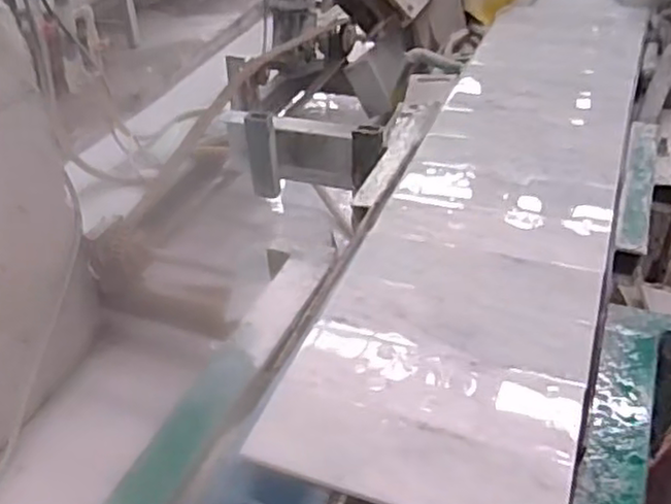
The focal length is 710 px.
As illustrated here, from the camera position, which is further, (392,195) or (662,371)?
(392,195)

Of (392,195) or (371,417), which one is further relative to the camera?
(392,195)

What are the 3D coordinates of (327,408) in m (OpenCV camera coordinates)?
(-0.011, 0.167, 0.749)

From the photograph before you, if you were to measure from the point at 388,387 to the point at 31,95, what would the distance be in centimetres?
111.9

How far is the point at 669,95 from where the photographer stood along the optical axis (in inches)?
52.98

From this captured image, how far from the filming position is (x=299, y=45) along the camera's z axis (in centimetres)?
269.8

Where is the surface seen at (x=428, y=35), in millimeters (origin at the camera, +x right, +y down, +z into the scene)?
(205, -494, 1658)

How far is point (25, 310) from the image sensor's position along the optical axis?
1.581m

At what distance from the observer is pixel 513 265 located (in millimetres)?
923

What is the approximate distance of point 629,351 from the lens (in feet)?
2.734

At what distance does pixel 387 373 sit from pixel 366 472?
0.421 feet

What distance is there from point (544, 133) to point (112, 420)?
4.123 ft

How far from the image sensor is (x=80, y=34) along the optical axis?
226.6 cm

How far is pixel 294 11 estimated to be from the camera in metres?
2.777

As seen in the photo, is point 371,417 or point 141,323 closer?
point 371,417

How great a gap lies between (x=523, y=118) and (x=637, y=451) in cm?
62.7

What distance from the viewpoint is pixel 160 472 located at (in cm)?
72.1

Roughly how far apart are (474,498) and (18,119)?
1.254 meters

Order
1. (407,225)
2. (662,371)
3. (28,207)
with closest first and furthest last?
(662,371) < (407,225) < (28,207)

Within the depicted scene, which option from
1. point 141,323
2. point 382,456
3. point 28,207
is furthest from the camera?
point 141,323

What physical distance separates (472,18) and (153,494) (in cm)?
131.8

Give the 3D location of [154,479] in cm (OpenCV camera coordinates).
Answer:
(-19.0, 23.7, 71.6)

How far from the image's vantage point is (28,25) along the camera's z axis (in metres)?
2.051
